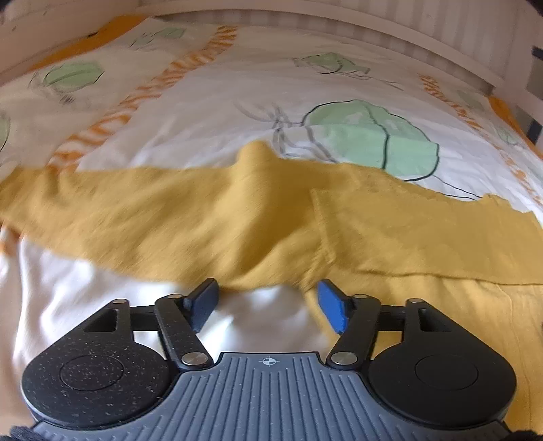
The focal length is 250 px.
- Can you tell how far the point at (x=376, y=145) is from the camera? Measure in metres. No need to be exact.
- 0.33 metres
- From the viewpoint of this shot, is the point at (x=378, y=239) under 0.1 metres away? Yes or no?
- no
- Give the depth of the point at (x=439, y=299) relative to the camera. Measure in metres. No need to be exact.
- 0.17 metres
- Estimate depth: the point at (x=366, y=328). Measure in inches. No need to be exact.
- 3 inches
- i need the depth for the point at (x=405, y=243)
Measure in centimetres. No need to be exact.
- 20 centimetres
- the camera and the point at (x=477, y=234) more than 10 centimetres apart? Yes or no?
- yes
